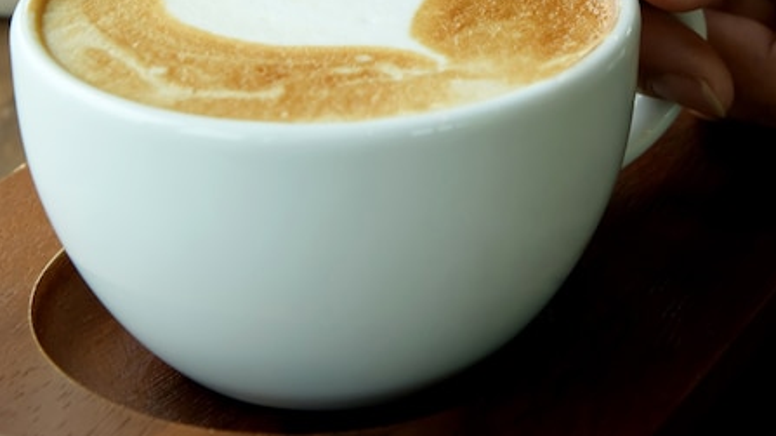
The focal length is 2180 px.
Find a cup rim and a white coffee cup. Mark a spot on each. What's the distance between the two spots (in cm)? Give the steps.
Cup rim: at (318, 127), depth ~ 32.2 cm
White coffee cup: at (328, 193), depth ~ 32.4 cm
Gap across the image ~ 1.0 cm
Depth gap = 32.4 - 32.2 = 0.2 cm
Distance = sqrt(gap across the image**2 + depth gap**2) = sqrt(1.0**2 + 0.2**2) = 1.0 cm
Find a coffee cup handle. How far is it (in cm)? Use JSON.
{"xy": [657, 108], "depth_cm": 40.8}
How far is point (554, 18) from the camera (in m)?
0.369
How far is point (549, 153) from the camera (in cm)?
33.9
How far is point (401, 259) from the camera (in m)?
0.333
